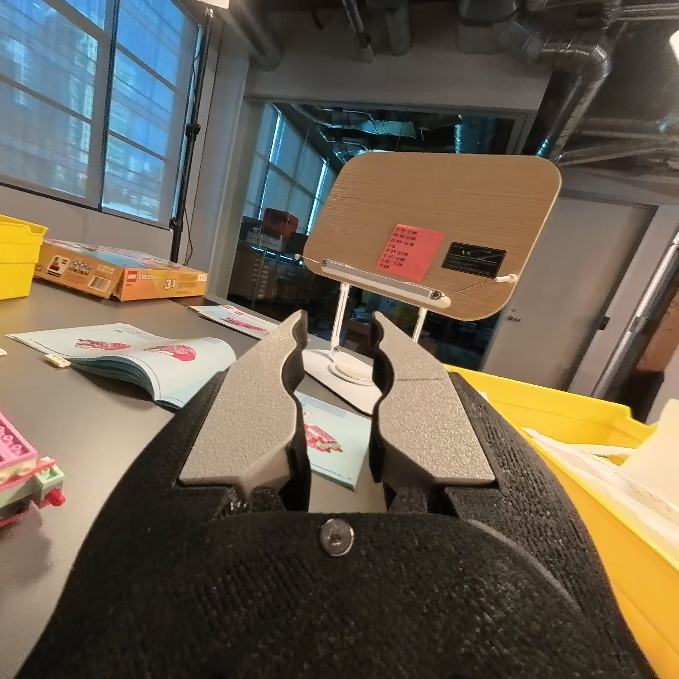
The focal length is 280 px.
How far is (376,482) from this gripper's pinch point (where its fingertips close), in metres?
0.164

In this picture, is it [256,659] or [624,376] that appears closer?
[256,659]

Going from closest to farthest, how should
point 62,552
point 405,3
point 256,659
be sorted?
point 256,659
point 62,552
point 405,3

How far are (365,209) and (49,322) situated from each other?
0.463 meters

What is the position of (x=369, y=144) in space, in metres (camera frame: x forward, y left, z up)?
(4.146, -0.440, 2.839)

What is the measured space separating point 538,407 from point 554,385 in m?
3.970

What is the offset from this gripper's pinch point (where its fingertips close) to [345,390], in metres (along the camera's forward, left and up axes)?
(0.250, -0.009, -0.086)

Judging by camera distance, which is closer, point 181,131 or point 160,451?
point 160,451

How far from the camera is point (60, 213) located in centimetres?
238.8

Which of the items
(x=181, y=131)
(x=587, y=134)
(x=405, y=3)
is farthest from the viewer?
(x=181, y=131)

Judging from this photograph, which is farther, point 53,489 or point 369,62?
point 369,62

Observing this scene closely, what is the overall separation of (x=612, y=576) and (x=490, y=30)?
3.223 metres

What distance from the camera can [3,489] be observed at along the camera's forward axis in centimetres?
12.1

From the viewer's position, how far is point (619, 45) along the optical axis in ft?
6.848

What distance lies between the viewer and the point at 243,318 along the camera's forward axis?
0.624 meters

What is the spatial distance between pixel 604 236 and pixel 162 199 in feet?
15.971

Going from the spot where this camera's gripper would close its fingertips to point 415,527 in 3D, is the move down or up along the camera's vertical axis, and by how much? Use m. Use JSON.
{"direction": "down", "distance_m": 0.047}

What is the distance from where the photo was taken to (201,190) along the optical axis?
336.6 centimetres

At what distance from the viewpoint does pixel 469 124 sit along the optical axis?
3197 mm

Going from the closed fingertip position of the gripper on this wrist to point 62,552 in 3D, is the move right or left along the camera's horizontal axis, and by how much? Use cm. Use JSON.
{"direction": "left", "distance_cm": 13.0}

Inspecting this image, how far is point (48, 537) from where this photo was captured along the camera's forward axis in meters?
0.138

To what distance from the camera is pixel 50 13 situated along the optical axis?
6.708 feet

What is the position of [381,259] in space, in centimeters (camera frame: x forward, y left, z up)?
(43.7, -6.5, 12.2)

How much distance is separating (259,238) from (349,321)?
1848 millimetres

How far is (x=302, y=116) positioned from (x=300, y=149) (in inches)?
28.19

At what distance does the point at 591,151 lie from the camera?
2.658 meters

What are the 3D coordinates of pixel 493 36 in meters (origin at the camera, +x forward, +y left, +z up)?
(2.115, -1.141, 2.251)
